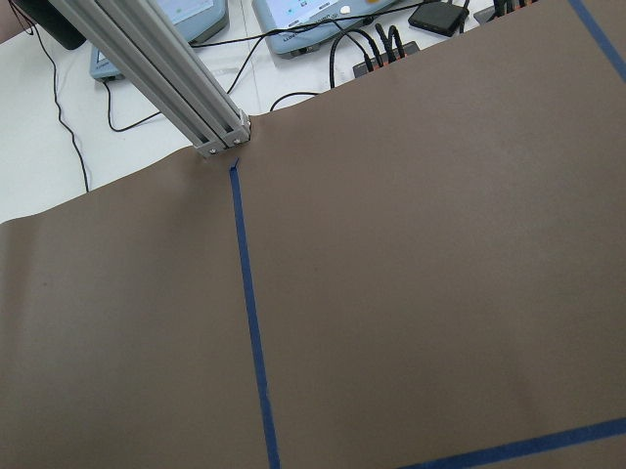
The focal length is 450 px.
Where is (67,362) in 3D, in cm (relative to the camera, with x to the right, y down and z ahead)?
(-27.8, 14.5, 50.7)

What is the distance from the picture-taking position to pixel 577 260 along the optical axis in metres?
0.364

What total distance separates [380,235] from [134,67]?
279 millimetres

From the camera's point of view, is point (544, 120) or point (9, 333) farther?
point (9, 333)

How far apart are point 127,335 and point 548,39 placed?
1.758 feet

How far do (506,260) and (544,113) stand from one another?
0.151 m

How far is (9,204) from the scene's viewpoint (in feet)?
2.764

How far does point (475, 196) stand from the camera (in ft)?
1.362

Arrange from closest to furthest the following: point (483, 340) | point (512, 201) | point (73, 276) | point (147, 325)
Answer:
1. point (483, 340)
2. point (512, 201)
3. point (147, 325)
4. point (73, 276)

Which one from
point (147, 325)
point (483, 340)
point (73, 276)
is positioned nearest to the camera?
point (483, 340)

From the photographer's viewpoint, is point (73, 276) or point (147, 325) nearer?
point (147, 325)

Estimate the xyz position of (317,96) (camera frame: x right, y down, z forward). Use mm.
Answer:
(4, -161, 531)

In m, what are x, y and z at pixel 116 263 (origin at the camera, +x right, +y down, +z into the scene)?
(-0.236, 0.036, 0.540)

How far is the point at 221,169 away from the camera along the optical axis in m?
0.537

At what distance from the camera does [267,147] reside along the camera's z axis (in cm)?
52.6

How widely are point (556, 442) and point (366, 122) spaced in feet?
1.113

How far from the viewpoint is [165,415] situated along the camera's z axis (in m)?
0.438

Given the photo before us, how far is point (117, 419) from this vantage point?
45.5 centimetres

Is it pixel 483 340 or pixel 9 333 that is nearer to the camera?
pixel 483 340

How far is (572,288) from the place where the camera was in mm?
357

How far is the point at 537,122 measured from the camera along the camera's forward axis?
1.386 feet

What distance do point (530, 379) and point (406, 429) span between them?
103 mm

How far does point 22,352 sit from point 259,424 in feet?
1.079
